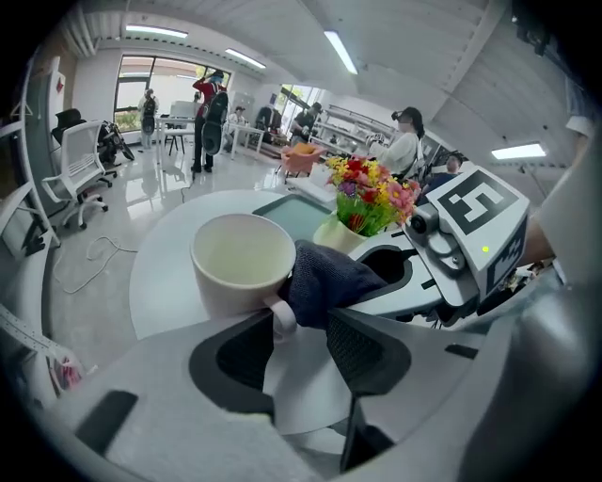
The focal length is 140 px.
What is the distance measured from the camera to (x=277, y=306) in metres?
0.099

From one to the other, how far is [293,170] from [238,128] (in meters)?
1.535

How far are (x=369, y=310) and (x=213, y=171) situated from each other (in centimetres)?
257.8

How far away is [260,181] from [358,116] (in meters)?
2.984

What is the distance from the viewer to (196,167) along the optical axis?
1.648 m

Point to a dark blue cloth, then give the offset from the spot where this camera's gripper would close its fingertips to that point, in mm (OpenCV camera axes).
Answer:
(329,278), offset (13, -26, -11)

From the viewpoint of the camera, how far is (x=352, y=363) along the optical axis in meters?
0.063

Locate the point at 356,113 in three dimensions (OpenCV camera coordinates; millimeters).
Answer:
(1368, -3098, 2674)

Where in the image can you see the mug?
(244, 260)

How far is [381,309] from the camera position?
0.098 meters

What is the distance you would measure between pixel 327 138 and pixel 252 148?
1948mm

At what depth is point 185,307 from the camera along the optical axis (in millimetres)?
122

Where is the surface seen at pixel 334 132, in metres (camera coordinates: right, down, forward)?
(0.782, -2.529, 2.839)

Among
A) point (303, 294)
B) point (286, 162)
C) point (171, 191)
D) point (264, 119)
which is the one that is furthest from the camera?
point (264, 119)

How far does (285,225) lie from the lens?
0.989ft

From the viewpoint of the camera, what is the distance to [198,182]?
1590mm

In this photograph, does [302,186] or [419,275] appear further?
[302,186]

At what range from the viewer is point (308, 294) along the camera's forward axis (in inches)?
3.77

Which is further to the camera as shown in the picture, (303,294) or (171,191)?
(171,191)
